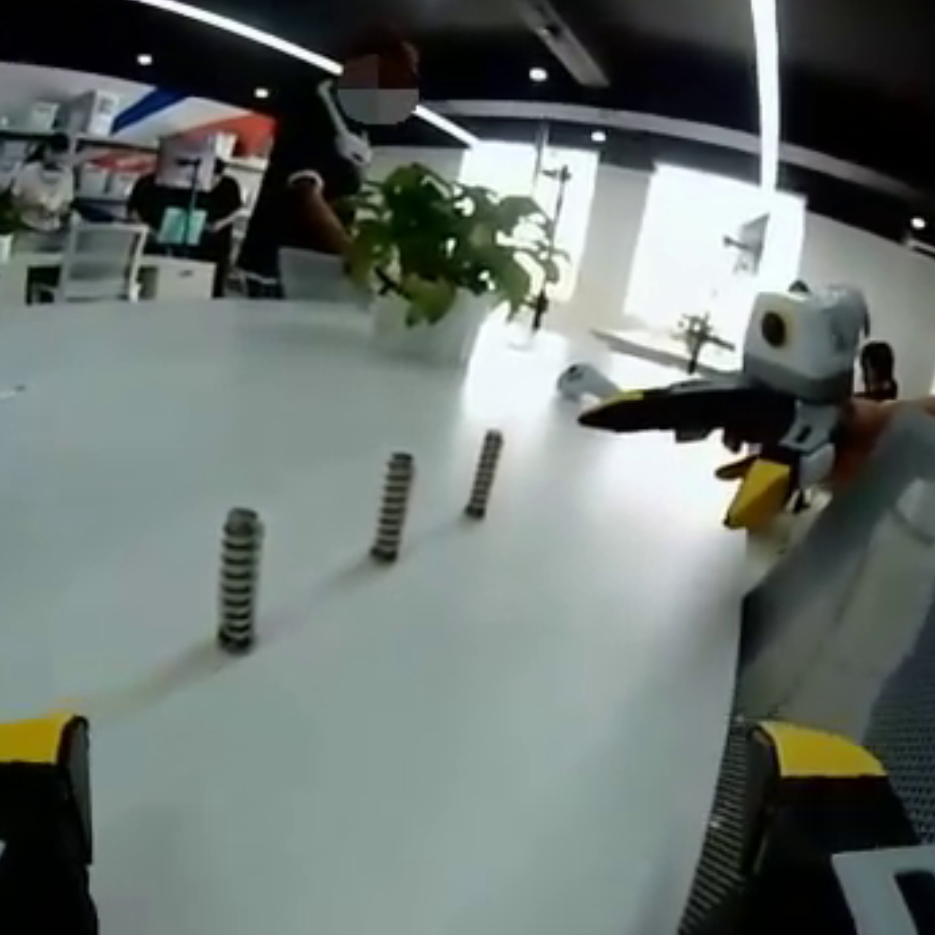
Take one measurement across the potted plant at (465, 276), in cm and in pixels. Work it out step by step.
Physical size ≈ 30.5 cm
Edges: (352, 242), (528, 296)
Size in the image = √((528 − 352)² + (296 − 242)²) = 184 px
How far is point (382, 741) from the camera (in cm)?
18.4
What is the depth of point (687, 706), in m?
0.23
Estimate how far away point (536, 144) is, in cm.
487.9
